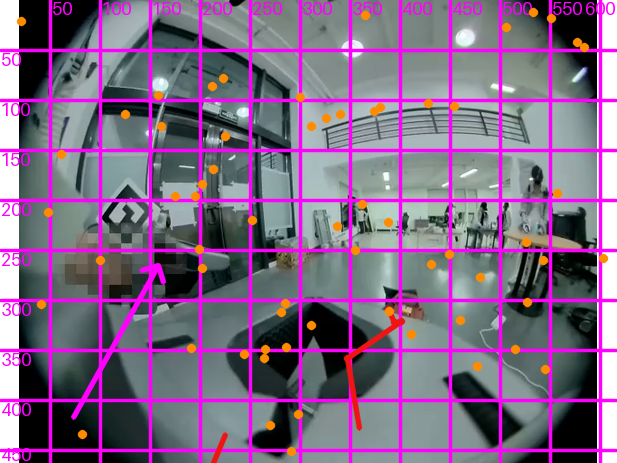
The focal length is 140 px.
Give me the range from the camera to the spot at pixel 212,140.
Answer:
about 155 cm
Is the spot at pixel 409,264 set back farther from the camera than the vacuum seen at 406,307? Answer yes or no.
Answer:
yes
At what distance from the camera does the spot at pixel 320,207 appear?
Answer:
about 376 cm
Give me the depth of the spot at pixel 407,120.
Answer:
about 259 cm
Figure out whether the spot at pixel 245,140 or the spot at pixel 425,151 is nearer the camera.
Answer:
the spot at pixel 245,140
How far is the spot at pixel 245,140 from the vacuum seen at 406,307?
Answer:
about 301 cm
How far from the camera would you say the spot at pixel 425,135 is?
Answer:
about 236 cm
